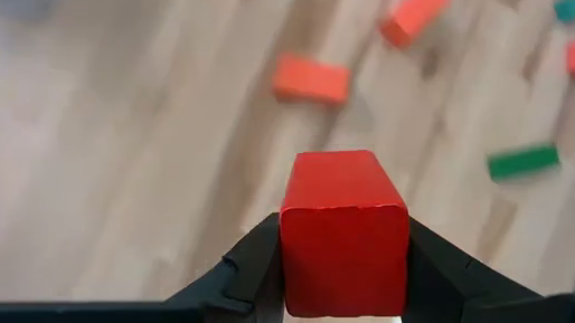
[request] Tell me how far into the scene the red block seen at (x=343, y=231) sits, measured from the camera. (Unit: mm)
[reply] 83 mm
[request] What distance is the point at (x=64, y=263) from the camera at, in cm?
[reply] 30.6 cm
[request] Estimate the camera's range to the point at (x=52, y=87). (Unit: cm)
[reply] 30.9 cm
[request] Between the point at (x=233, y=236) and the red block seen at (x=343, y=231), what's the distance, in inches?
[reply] 10.1 in
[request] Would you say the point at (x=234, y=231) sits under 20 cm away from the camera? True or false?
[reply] false
